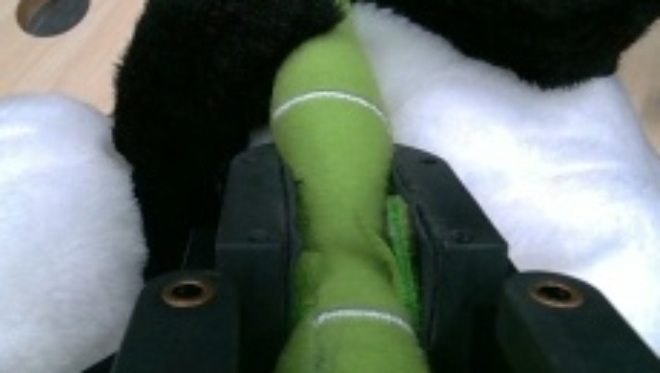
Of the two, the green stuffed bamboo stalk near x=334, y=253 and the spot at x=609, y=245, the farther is the spot at x=609, y=245.
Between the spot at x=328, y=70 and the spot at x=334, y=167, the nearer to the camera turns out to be the spot at x=334, y=167.
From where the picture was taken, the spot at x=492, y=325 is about 80 millimetres away.
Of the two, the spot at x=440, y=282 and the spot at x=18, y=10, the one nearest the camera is the spot at x=440, y=282.
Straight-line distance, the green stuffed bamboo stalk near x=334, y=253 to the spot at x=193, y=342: 28 millimetres.
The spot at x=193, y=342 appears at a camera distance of 63 millimetres.
